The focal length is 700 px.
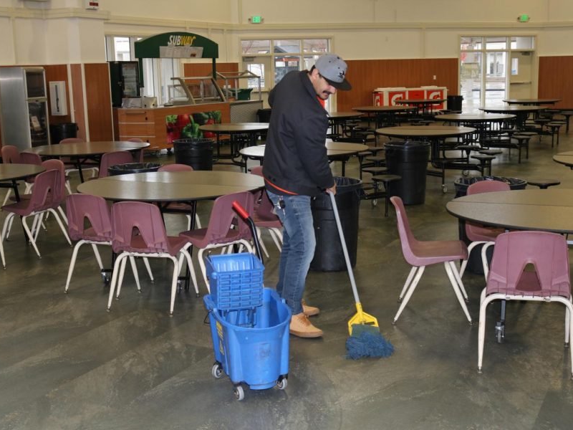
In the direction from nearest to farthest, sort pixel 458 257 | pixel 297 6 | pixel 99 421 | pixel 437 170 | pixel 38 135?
pixel 99 421 < pixel 458 257 < pixel 437 170 < pixel 38 135 < pixel 297 6

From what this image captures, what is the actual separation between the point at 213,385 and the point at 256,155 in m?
4.44

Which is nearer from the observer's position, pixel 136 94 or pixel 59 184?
pixel 59 184

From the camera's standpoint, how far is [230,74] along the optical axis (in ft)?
59.3

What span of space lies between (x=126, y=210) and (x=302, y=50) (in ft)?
57.9

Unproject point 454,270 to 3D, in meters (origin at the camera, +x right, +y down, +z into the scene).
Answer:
(1.10, 0.37, 4.64)

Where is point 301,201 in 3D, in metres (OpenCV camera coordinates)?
(0.09, -0.08, 4.14)

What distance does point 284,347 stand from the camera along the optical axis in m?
3.54

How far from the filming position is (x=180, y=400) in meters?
3.55

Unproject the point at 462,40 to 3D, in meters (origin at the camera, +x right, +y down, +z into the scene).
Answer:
(5.82, -5.77, 23.37)

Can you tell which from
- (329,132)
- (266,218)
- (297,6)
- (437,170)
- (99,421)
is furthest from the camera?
(297,6)

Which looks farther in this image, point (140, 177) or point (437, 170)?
point (437, 170)

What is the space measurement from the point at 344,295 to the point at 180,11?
13.7 m

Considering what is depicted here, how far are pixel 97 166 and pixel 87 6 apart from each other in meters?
5.77

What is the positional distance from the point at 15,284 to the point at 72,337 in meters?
1.51

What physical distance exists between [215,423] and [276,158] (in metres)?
1.56

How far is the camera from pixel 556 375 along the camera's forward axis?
12.4 ft

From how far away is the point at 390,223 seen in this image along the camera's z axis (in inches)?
306

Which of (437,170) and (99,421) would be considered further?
(437,170)

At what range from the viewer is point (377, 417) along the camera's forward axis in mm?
3353

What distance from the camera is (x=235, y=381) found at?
3495 mm

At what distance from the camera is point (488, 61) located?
78.7ft

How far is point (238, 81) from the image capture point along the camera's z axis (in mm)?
19813
